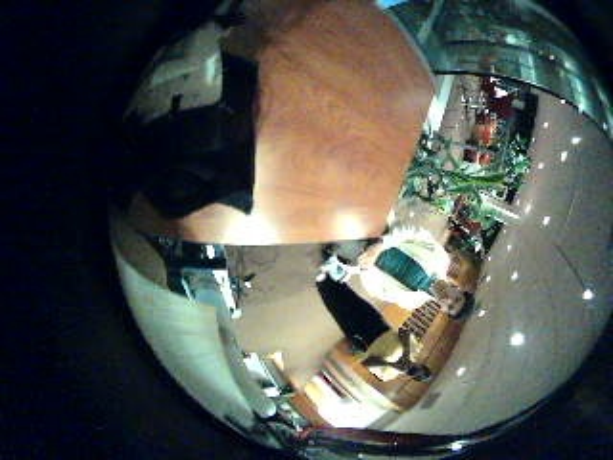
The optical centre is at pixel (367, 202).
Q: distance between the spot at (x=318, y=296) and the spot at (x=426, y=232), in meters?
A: 1.58 meters
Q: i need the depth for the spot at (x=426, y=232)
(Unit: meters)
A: 0.96 meters
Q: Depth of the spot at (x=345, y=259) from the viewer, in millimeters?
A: 807 millimeters
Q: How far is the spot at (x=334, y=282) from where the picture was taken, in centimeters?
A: 145 centimeters
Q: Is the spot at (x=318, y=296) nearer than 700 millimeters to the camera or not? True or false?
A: false
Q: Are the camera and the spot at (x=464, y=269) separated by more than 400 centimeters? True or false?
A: true
